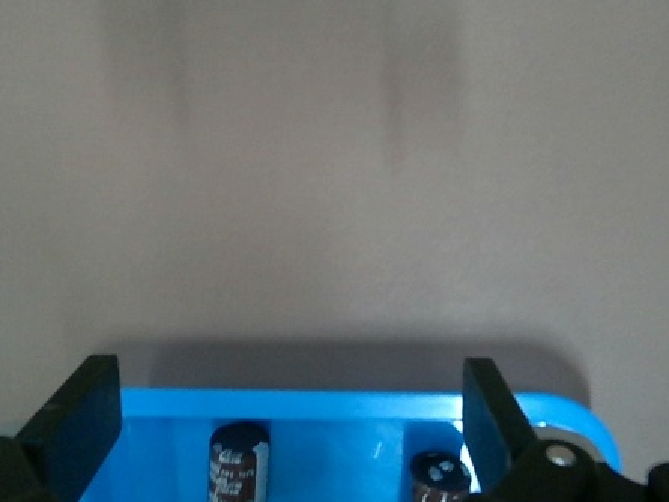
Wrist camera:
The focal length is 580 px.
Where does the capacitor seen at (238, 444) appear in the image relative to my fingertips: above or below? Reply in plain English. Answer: The capacitor seen at (238, 444) appears below the fingertips in the image.
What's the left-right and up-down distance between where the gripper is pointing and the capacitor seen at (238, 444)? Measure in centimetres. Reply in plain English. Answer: To aim the arm at the capacitor seen at (238, 444), jog it 3.3 cm left and 7.9 cm down.
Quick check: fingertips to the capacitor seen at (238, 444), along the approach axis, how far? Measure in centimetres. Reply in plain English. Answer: Looking down the gripper's axis, the fingertips are behind the capacitor seen at (238, 444) by 10.6 cm.
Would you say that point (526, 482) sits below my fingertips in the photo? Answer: Yes.
